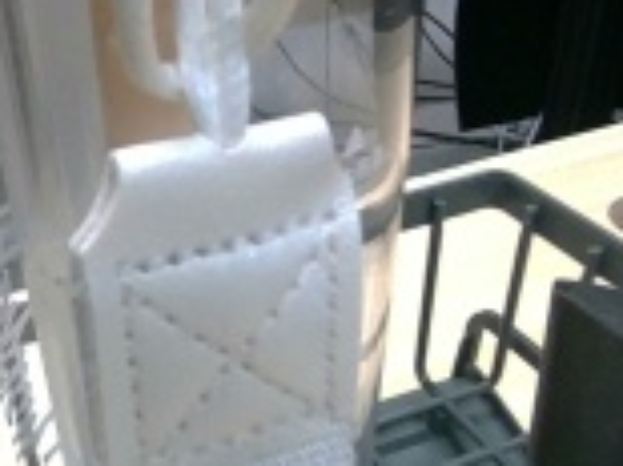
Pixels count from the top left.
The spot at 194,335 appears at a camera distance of 0.062 m.
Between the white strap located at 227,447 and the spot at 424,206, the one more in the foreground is the white strap located at 227,447.
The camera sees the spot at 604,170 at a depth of 0.462 m.
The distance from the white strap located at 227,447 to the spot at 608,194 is 0.390 m.
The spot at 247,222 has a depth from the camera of 0.061 m.
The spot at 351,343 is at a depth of 0.077 m.
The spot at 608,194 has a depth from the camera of 0.441 m.
